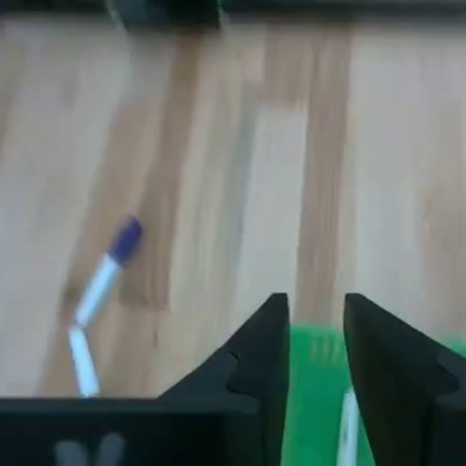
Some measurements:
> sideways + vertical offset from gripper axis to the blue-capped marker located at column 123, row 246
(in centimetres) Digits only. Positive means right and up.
(-12.5, -6.3)
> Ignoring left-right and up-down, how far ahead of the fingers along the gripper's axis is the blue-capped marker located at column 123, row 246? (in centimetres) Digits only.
19.6
